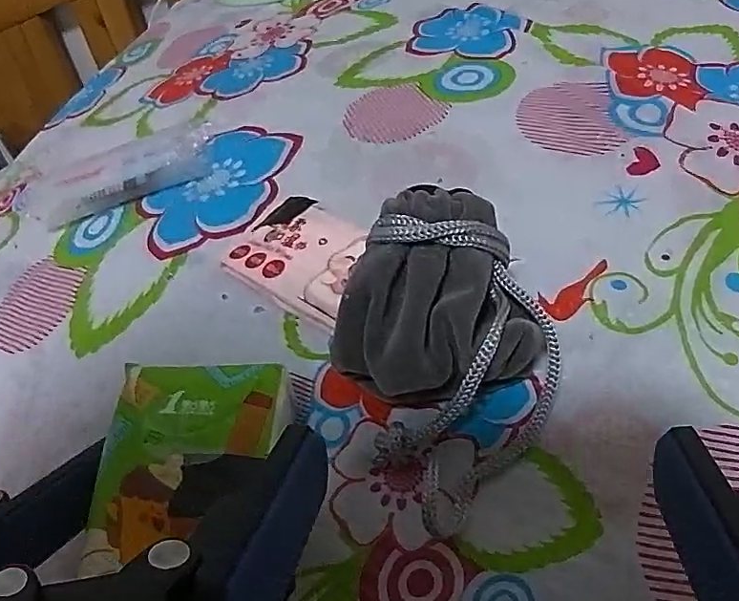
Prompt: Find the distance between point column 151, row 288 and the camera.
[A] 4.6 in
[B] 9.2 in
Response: B

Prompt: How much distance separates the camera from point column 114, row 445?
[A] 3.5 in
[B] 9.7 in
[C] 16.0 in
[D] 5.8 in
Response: D

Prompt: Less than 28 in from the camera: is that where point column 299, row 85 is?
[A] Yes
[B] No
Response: A

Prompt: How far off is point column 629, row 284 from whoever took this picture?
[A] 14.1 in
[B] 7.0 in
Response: B

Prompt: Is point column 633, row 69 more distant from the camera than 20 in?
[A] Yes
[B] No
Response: B

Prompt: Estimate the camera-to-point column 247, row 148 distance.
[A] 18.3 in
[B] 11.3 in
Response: B

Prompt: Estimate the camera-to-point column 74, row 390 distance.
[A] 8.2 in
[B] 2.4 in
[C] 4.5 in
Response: A

